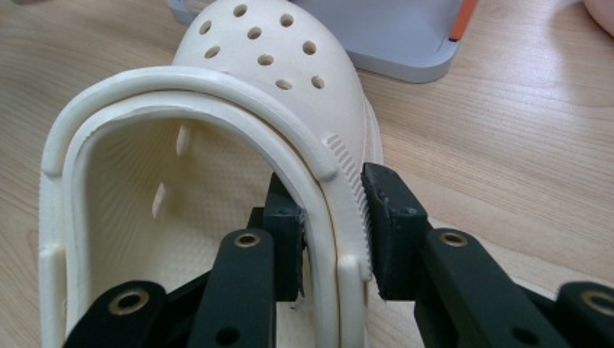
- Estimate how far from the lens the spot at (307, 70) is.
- 4.3 inches
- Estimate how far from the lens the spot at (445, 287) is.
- 2.4 inches
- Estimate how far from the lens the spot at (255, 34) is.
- 4.8 inches
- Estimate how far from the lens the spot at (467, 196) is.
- 6.2 inches
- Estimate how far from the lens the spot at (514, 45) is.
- 8.1 inches
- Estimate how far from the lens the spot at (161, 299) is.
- 2.3 inches
